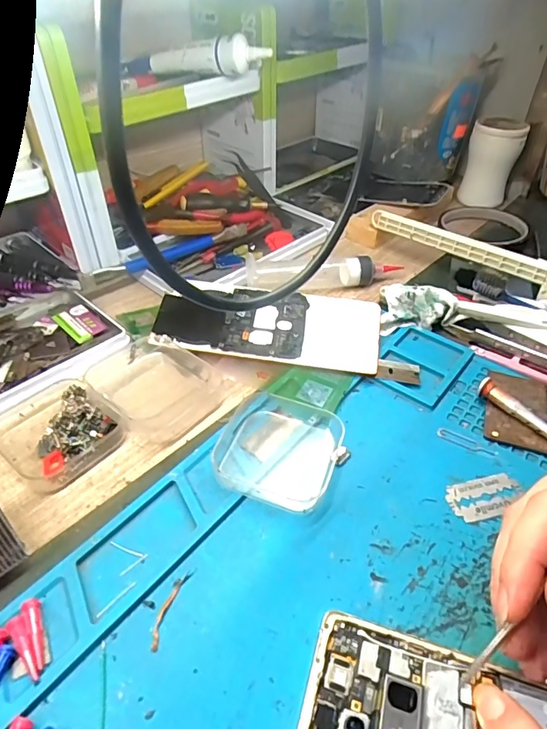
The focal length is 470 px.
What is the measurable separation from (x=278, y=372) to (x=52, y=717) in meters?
0.205

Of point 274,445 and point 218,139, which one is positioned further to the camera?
point 218,139

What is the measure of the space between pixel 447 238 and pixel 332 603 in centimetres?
30.9

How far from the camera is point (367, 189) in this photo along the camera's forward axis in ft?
1.748

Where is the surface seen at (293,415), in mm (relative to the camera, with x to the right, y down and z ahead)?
(12, 31, 282)

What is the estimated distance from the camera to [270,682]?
7.31 inches

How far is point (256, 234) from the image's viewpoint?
45.0 centimetres

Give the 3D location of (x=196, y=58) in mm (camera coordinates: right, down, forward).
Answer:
(-65, -255, 390)

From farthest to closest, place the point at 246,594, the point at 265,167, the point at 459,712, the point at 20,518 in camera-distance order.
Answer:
the point at 265,167 → the point at 20,518 → the point at 246,594 → the point at 459,712

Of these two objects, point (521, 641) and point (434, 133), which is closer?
point (521, 641)

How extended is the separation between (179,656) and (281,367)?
0.573ft

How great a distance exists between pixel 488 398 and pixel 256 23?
1.214 ft

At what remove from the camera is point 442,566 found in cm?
22.1

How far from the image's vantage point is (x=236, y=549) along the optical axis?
227mm

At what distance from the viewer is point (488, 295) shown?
35.5 cm

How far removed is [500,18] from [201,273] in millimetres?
330

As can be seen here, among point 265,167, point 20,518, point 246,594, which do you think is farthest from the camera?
point 265,167

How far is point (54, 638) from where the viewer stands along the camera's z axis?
7.61 inches

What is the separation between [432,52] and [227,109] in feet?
0.758

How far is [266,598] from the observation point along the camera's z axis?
20.9 cm

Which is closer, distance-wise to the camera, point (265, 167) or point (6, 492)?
point (6, 492)

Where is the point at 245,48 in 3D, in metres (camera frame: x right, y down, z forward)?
(-0.023, -0.259, 0.383)

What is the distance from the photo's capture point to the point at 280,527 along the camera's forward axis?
23.5 cm
